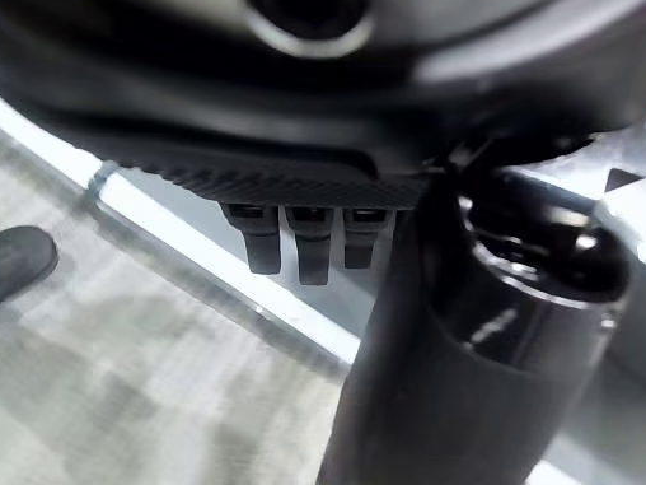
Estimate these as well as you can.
<question>Which is at less depth: the point at (87, 455) or the point at (537, 429)?</question>
<answer>the point at (537, 429)</answer>
<question>Say the depth of the point at (598, 238). Give it in centimetres. A rough figure will do.</question>
<answer>about 5 centimeters</answer>
<question>Looking at this photo, is the point at (335, 476) or the point at (434, 275) farther from where the picture was taken?</question>
<answer>the point at (335, 476)</answer>
<question>the depth at the point at (195, 404)? Give it in centimetres. A rough figure will do.</question>
<answer>about 56 centimeters</answer>
<question>Let me know the depth of the point at (33, 9). Give it in centimetres. A rough figure will do.</question>
<answer>about 5 centimeters</answer>
<question>Work out how far the point at (598, 238) is from the point at (537, 429). Give it in centimetres. A rough figure will do.</question>
<answer>about 3 centimeters</answer>
